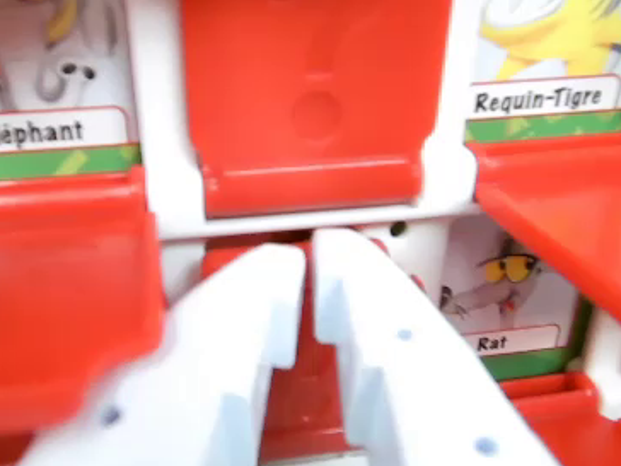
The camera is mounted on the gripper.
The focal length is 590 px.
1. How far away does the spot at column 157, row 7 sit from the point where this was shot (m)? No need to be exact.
0.06
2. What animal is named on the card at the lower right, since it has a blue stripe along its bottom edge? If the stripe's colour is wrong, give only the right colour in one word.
Green
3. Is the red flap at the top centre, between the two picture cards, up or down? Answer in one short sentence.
The top centre red flap is up, covering its card.
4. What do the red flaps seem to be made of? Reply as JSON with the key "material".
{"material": "plastic"}
